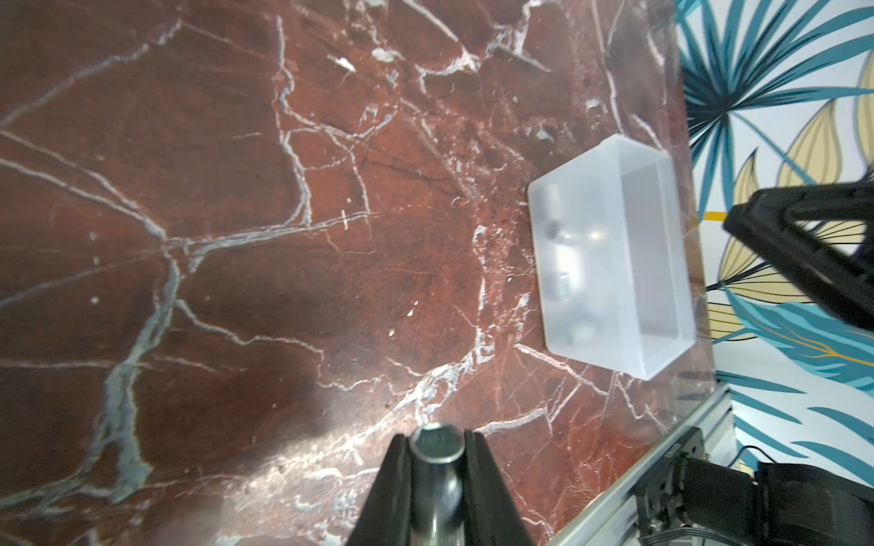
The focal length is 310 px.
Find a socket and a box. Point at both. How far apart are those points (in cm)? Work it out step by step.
Socket: pixel (435, 482), depth ≈ 7.4 cm
Box: pixel (567, 265), depth ≈ 22.2 cm
Offset across the image ≈ 10.9 cm
Depth offset = 22.2 − 7.4 = 14.8 cm
Total distance = √(offset across the image² + depth offset²) = √(10.9² + 14.8²) = 18.4 cm
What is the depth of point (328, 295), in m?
0.15
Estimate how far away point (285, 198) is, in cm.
14.0
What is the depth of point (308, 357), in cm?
14.0
